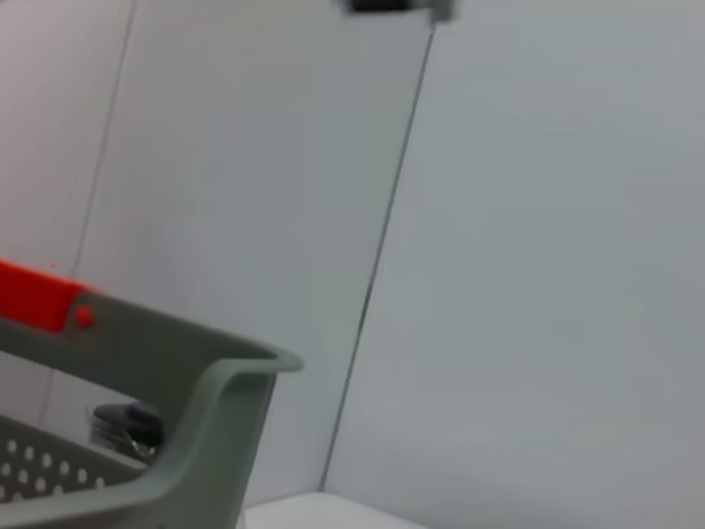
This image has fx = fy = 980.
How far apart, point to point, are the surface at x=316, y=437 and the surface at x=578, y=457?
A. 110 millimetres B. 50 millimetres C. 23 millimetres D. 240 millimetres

D

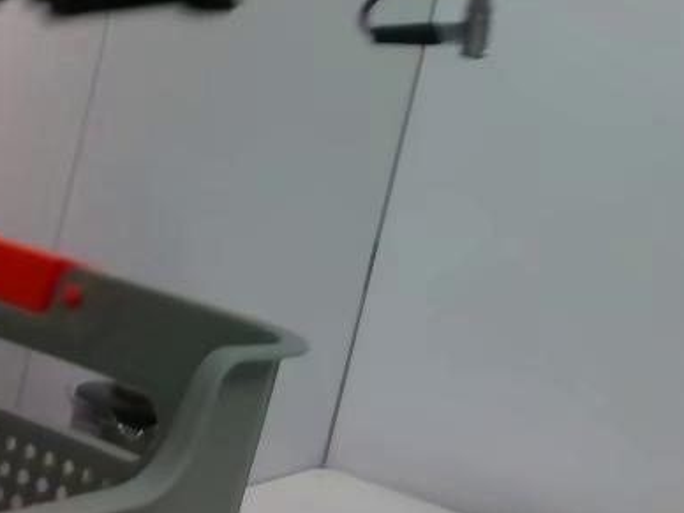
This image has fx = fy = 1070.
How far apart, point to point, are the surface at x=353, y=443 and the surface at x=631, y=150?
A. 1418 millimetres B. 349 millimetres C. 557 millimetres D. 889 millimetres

B

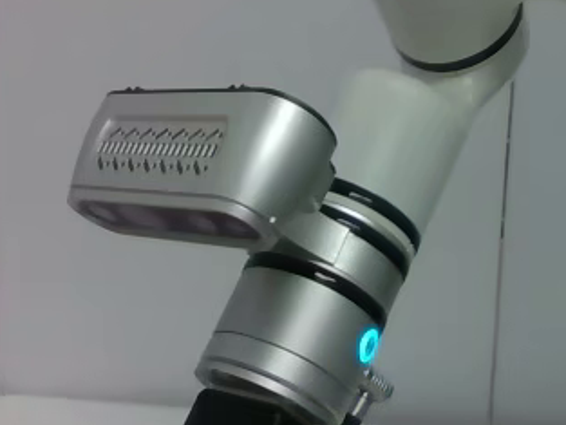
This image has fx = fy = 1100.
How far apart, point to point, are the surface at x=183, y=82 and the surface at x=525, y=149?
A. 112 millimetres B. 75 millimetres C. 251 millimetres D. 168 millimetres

C

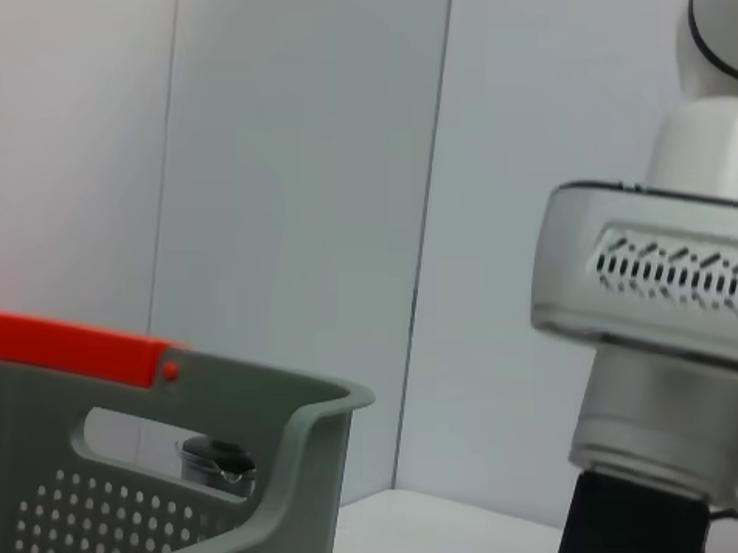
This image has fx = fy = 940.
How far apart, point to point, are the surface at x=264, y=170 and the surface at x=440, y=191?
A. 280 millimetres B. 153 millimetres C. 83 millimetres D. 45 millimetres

A

